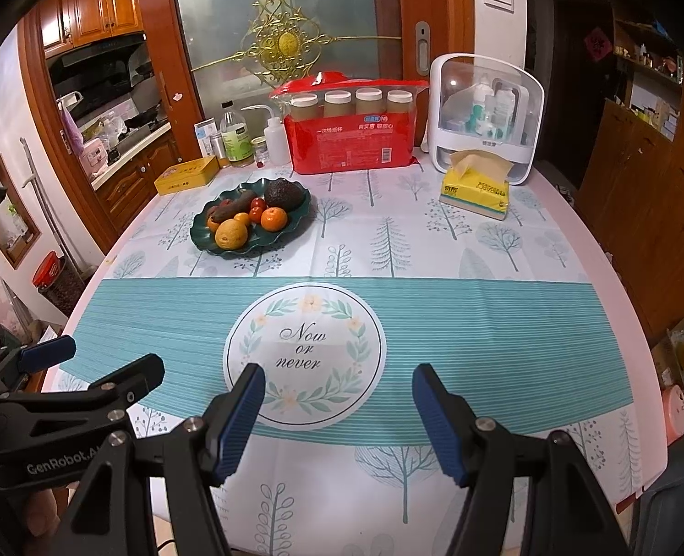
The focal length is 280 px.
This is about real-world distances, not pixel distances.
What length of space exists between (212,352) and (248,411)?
0.275m

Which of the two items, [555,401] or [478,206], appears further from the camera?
[478,206]

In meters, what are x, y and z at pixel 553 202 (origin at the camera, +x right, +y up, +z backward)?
(0.516, 0.193, -0.524)

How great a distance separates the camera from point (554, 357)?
11.19 inches

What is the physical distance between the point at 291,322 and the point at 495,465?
1.046 ft

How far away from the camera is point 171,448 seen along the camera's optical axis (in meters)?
0.063

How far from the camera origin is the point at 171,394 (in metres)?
0.291

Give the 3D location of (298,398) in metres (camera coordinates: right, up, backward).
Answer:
(-0.048, -0.133, -0.289)

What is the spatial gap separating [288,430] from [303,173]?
0.551 meters

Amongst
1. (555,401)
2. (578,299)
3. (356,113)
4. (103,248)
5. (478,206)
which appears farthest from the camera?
(103,248)

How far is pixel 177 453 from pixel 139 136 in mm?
2035

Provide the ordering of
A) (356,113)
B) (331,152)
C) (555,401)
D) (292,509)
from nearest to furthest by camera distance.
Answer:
1. (292,509)
2. (555,401)
3. (356,113)
4. (331,152)

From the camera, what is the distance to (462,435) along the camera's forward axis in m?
0.073

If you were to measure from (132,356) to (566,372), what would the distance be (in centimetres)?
62.6

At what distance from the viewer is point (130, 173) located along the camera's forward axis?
1.233 meters

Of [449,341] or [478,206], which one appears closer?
[449,341]

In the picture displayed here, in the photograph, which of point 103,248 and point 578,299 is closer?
point 578,299

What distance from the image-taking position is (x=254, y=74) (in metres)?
0.617

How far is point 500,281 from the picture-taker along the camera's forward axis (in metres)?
0.378

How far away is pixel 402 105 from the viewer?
0.505 metres

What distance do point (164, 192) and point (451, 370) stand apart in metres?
0.834

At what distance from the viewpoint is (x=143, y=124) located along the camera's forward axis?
1.431 metres

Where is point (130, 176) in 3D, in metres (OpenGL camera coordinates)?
(-1.245, 0.625, -1.236)
